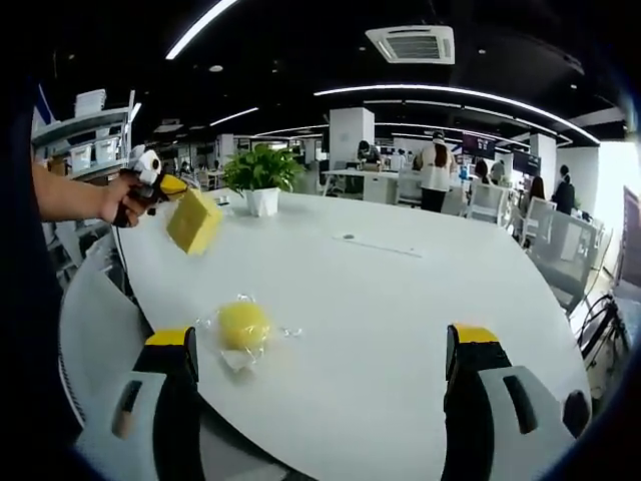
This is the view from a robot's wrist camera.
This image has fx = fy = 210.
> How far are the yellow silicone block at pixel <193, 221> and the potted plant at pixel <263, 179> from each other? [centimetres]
I'd say 62.7 centimetres.
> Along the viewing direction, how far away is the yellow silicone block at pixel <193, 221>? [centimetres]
Looks like 26.1 centimetres.
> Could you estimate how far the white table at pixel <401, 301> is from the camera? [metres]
I'd estimate 0.378 metres.
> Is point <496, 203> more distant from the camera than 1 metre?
Yes
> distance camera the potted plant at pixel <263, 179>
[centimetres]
84.5 centimetres from the camera.
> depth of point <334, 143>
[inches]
Looks like 218.9 inches.
